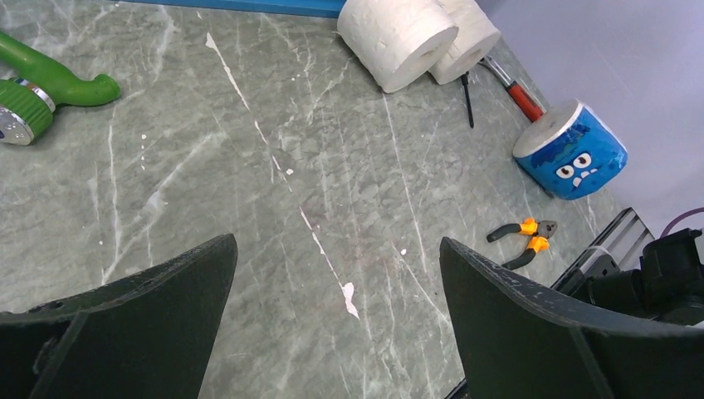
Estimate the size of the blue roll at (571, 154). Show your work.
True span: about 12.9 cm
Edges: (539, 119), (601, 186)
Span in pixels = sqrt((601 - 539)^2 + (186 - 119)^2) = 91 px
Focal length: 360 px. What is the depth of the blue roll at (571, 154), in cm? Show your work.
Distance = focal length * true span / span in pixels = 360 * 12.9 / 91 = 51.0 cm
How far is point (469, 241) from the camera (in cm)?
42.9
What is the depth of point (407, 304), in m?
0.35
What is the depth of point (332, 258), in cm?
33.4
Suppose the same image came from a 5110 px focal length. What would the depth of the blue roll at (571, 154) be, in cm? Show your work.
Distance = focal length * true span / span in pixels = 5110 * 12.9 / 91 = 724.4 cm
